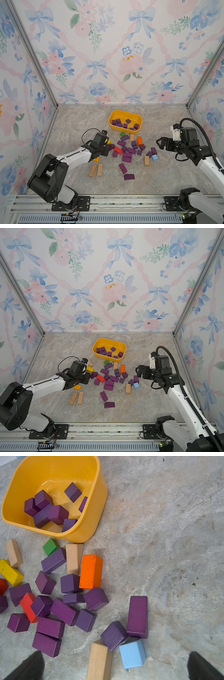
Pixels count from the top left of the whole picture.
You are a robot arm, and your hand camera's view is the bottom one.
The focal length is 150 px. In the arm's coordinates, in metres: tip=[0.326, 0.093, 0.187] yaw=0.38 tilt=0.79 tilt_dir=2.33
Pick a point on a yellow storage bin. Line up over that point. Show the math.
Yellow storage bin: pixel (97, 501)
Going straight down, the gripper lands at: (155, 632)
Error right in the picture ≈ -0.095 m
Error up in the picture ≈ 0.235 m
Picture right, in the arm's axes = (cos(yaw), sin(yaw)) = (cos(0.38), sin(0.38)) = (0.929, 0.371)
Picture up, in the arm's axes = (-sin(yaw), cos(yaw)) = (-0.371, 0.929)
Move = error right × picture right + error up × picture up = -0.095 × (0.929, 0.371) + 0.235 × (-0.371, 0.929) = (-0.175, 0.183) m
Target = tip + move = (0.326, 0.093) + (-0.175, 0.183) = (0.151, 0.276) m
Length of the move = √((-0.175)² + 0.183²) = 0.253 m
Lined up to begin with (within 0.02 m)? 0.253 ≥ 0.02, so no
